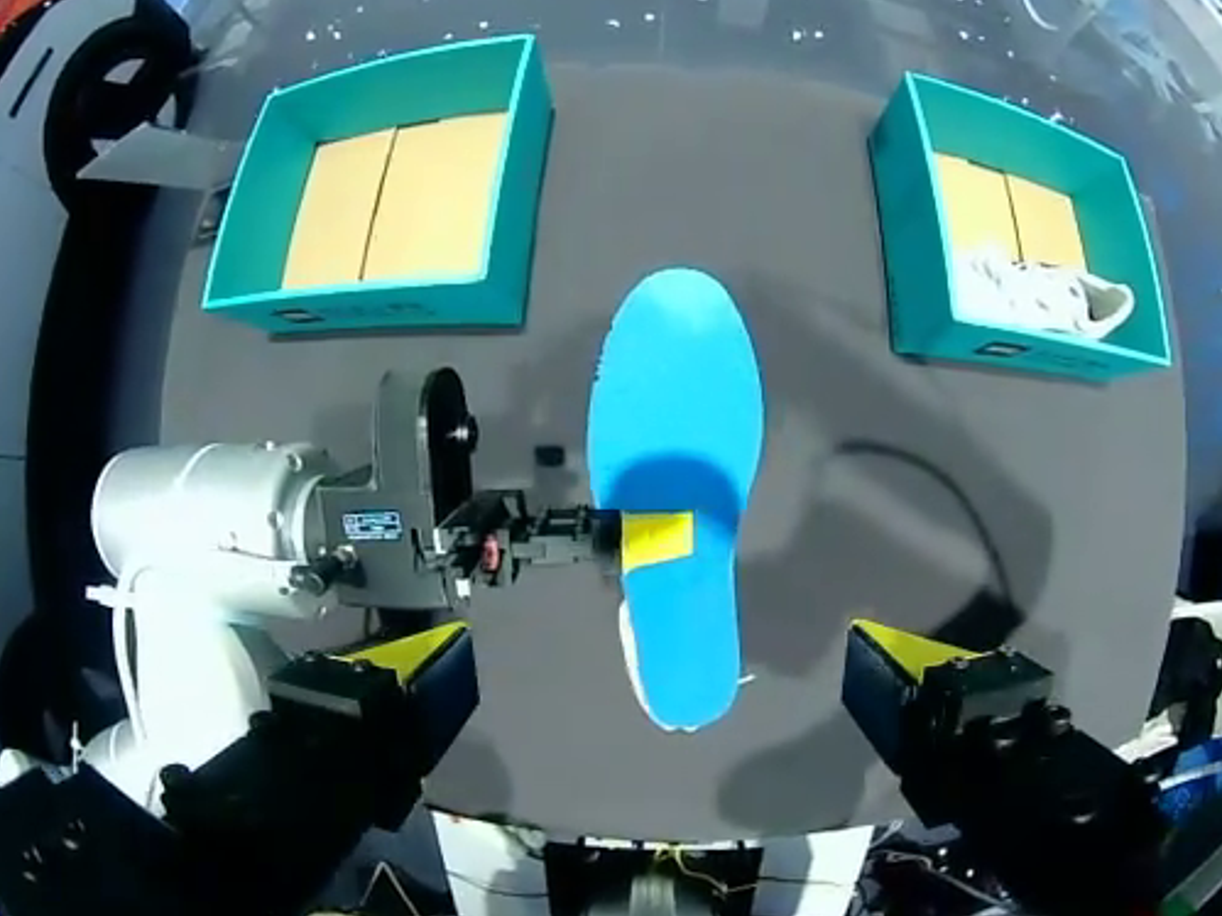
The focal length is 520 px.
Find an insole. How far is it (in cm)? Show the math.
Location: (674, 439)
Edge pixels: (594, 491), (745, 505)
Apparent size = √((745 − 594)² + (505 − 491)²) = 152 px
Actual size ≈ 7.7 cm
Distance = focal length × actual size / apparent size = 520 × 7.7 / 152 = 26.3 cm
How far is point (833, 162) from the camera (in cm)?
54.4
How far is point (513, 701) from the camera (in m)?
0.523
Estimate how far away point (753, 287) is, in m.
0.539
